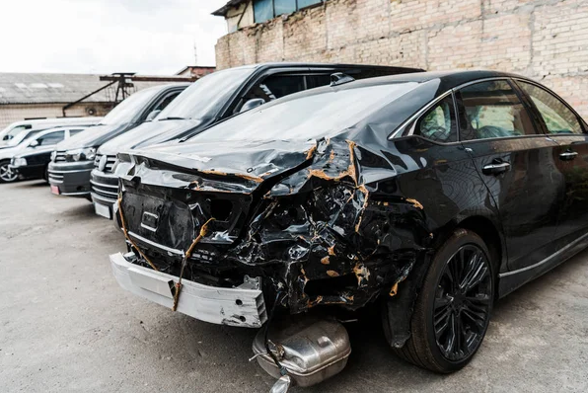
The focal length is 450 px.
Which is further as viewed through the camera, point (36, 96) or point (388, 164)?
point (36, 96)

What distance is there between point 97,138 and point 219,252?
17.5ft

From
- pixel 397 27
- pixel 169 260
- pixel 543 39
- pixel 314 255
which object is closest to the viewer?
pixel 314 255

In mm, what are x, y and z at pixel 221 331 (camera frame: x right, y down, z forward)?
(-497, 923, 3080)

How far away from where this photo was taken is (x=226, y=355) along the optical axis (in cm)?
276

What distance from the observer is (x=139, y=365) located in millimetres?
2705

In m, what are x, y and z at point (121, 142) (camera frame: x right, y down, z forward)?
(-2.15, -0.67, 5.63)

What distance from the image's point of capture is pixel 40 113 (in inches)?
1086

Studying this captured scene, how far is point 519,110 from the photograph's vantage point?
10.4 feet

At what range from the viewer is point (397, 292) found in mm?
2211

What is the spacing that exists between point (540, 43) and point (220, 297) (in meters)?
7.45

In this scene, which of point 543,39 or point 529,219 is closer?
point 529,219

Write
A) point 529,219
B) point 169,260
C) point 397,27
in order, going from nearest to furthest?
1. point 169,260
2. point 529,219
3. point 397,27

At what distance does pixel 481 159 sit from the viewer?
8.51 ft

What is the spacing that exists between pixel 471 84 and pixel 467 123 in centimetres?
33

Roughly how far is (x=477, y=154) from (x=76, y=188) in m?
5.59

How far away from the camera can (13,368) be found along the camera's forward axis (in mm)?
2748

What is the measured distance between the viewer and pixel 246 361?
2.69 m

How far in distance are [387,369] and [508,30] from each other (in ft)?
23.6

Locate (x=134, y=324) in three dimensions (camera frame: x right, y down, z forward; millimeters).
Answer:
(-1156, 927, 3264)

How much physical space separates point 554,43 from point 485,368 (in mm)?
6503

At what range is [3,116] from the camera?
88.0 feet
